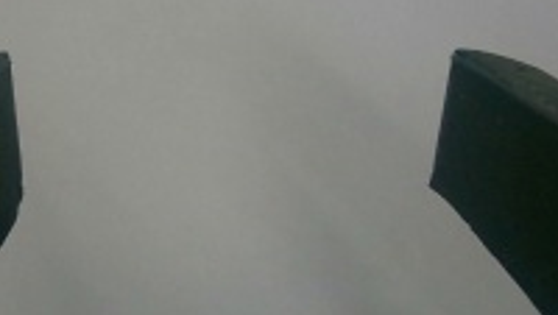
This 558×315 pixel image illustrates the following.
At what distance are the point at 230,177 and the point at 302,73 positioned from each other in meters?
0.040

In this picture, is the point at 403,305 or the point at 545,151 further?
the point at 403,305

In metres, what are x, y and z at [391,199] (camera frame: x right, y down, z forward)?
(0.030, 0.011, 0.172)

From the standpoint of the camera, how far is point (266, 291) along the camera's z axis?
0.168 meters

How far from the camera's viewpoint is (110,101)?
0.197 meters

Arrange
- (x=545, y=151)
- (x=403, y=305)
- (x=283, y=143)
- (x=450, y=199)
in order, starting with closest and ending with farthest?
(x=545, y=151)
(x=450, y=199)
(x=403, y=305)
(x=283, y=143)

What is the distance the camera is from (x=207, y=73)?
196mm

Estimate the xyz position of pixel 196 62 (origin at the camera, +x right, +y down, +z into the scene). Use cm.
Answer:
(-2.7, -3.1, 19.8)

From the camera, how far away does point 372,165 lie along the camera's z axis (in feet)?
0.579

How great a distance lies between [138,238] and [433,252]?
0.269 ft

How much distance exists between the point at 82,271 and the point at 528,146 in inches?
5.19

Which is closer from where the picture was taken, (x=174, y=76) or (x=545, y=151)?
(x=545, y=151)

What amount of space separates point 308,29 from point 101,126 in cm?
7.4

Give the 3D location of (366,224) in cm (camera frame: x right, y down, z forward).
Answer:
(2.3, 1.8, 17.1)

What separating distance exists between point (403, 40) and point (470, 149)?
91mm

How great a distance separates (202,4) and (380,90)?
69 mm

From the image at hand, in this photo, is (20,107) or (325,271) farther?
(20,107)

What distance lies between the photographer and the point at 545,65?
0.591 feet

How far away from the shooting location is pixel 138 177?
186 mm

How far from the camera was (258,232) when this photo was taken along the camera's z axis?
174 millimetres

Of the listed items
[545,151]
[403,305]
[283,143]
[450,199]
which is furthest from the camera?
[283,143]

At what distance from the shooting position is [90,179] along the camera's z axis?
0.188 meters

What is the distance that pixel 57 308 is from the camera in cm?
17.5
